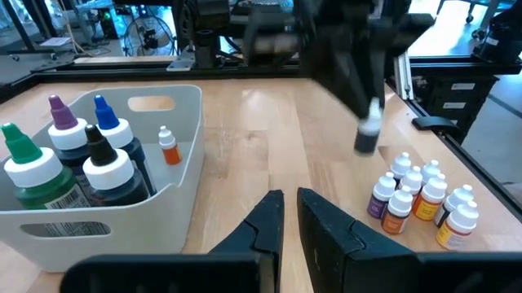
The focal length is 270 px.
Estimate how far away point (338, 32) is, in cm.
21.8
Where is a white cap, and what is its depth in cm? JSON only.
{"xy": [108, 176], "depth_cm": 16.7}
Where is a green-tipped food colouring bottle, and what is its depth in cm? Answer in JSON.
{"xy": [44, 180], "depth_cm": 17.7}
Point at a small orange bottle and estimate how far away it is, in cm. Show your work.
Location: (167, 139)
Endpoints: (161, 126), (175, 163)
Span in the image = √((175 − 161)² + (163 − 126)²) = 40 px
Real span ≈ 4.7 cm
Depth = focal length × real span / span in the image = 270 × 4.7 / 40 = 31.7 cm
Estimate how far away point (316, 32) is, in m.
0.215
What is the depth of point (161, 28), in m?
2.987
